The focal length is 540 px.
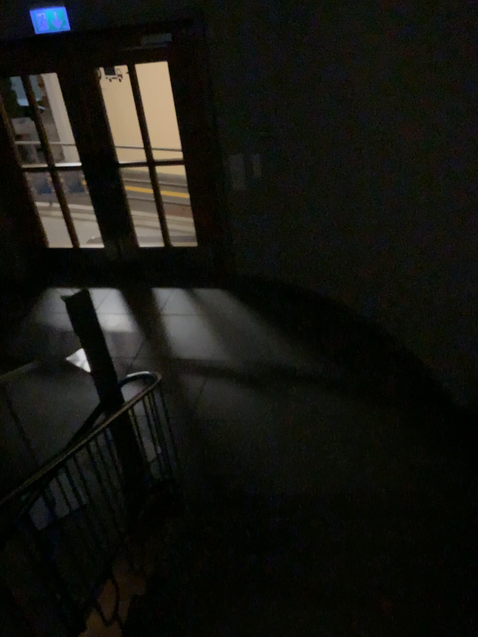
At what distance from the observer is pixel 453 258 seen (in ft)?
11.1

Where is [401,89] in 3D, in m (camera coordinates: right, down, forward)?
(1.02, -1.39, 3.35)

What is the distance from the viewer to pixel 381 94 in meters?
3.52

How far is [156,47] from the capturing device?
15.0 ft

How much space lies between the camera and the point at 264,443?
363 centimetres

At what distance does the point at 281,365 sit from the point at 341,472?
1.16 metres

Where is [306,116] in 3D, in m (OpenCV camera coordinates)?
(0.53, -1.52, 4.18)

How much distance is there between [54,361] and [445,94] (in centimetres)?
364

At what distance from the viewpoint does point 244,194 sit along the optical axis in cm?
500

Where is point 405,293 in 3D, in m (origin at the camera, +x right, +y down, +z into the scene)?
(1.25, -0.13, 3.97)

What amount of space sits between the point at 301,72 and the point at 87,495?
3280 millimetres

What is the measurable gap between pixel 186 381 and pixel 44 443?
1.14 m

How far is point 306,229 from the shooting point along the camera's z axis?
4785 mm

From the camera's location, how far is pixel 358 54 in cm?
358

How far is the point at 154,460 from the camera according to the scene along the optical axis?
348 centimetres

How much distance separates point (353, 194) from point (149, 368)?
2139 millimetres

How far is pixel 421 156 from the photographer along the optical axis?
3.38 m
